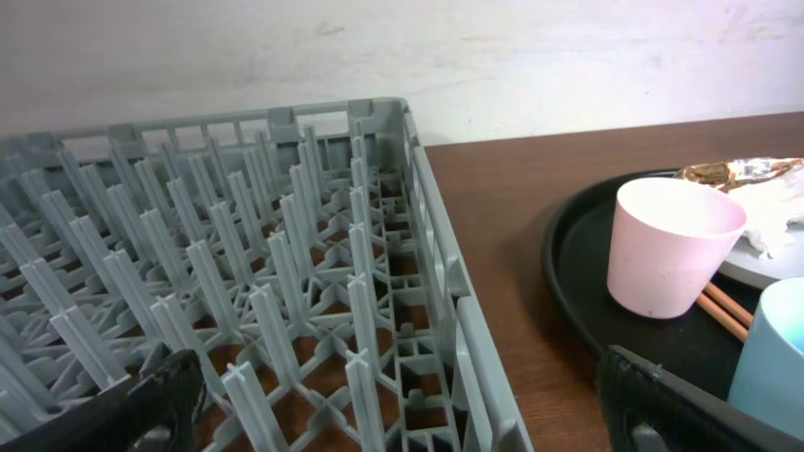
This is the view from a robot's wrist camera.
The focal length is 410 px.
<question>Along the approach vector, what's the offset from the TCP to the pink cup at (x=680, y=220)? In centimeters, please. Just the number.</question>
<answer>19.9</answer>
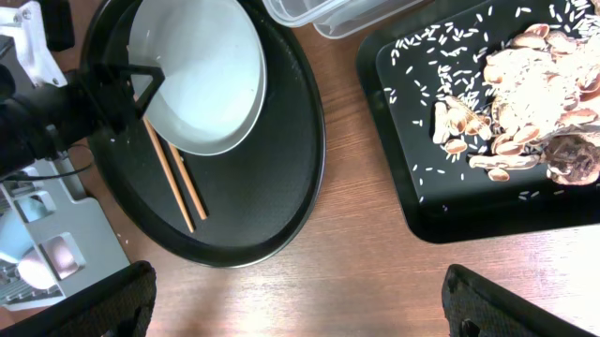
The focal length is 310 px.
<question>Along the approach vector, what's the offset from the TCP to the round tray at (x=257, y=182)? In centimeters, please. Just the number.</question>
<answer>25.3</answer>
